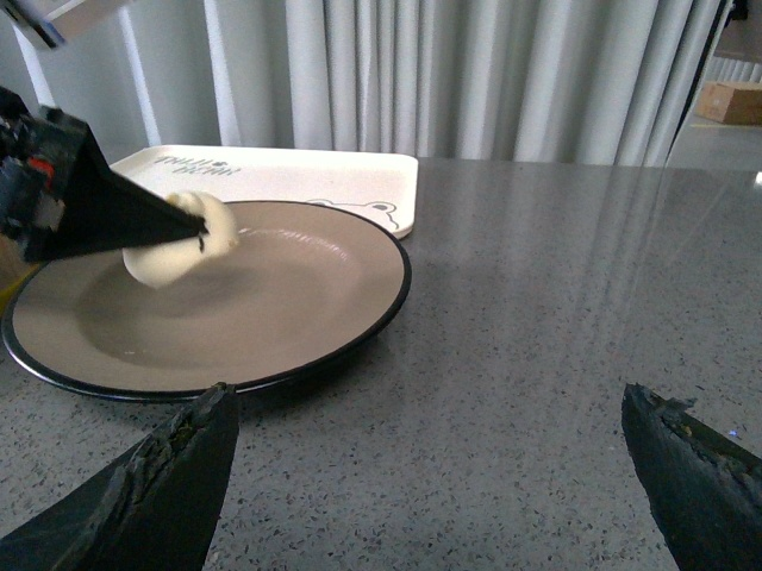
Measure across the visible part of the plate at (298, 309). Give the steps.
True span ≈ 21.1 cm
Opposite edges: (15, 360), (405, 253)
Span in pixels = √((405 − 15)² + (360 − 253)²) = 404 px
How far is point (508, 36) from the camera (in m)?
0.63
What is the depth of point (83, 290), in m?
0.28
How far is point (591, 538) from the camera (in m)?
0.19
